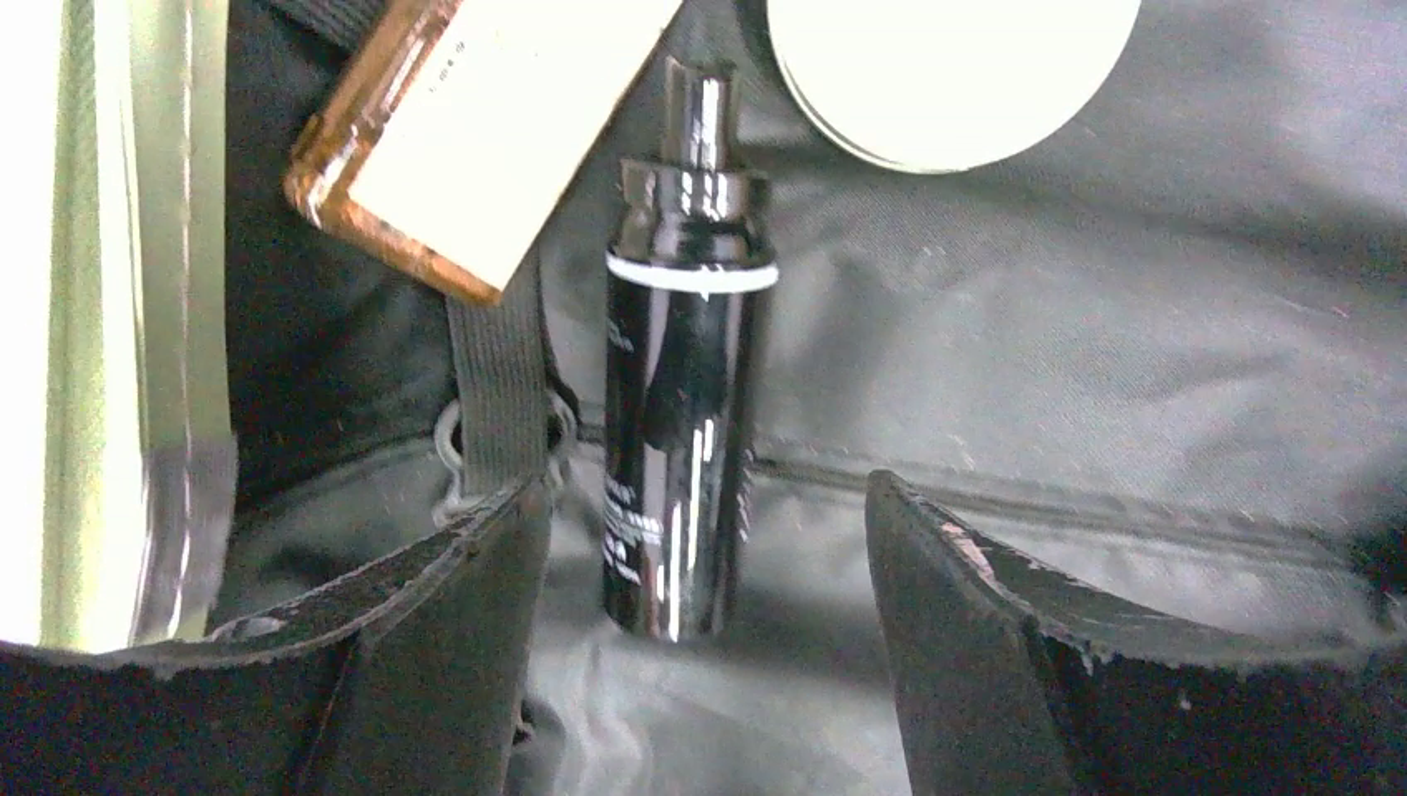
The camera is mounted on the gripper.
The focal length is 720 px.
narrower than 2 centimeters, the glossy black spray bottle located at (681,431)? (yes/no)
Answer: no
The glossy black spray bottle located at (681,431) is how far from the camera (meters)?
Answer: 0.159 meters
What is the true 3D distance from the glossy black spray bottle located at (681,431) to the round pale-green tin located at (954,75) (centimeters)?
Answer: 9.6 centimeters
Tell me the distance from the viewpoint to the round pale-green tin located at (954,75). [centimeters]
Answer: 15.1 centimeters
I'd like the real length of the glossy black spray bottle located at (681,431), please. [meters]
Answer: 0.131 meters
